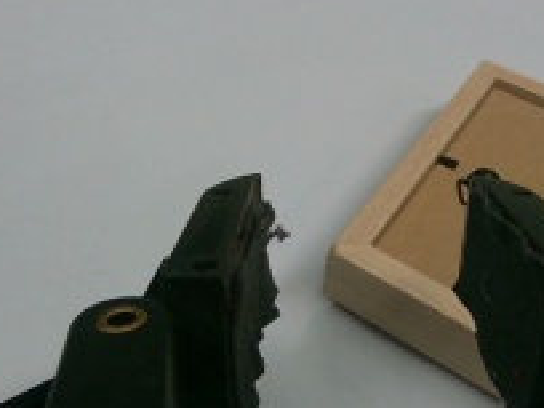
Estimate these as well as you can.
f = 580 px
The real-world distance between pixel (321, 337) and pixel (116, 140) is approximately 12.1 cm.
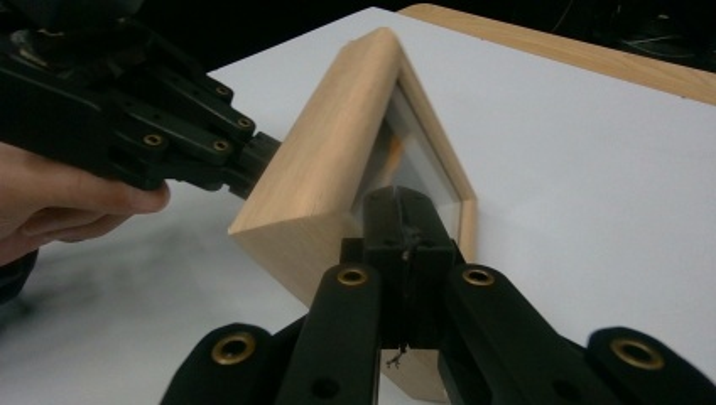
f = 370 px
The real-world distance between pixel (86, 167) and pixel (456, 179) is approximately 17.1 cm.
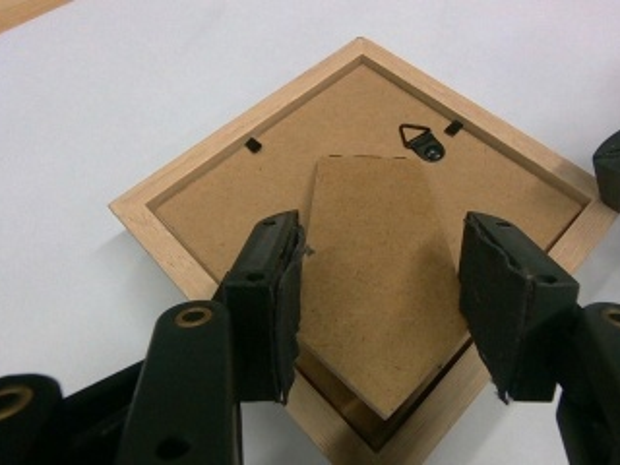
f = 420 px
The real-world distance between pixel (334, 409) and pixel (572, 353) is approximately 6.0 cm.
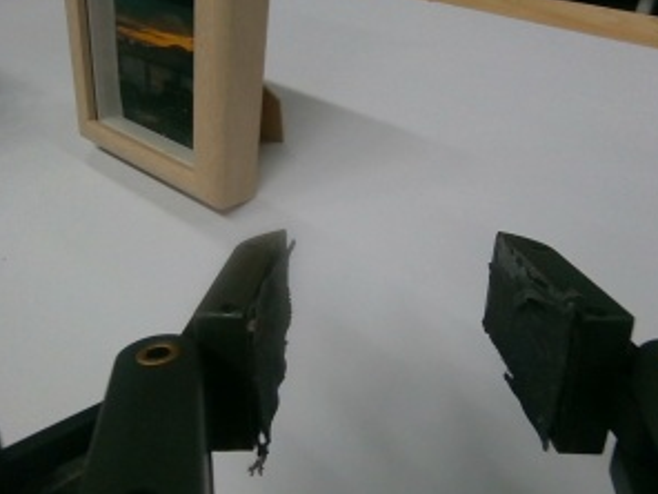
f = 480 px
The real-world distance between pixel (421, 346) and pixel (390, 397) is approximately 2.5 cm.
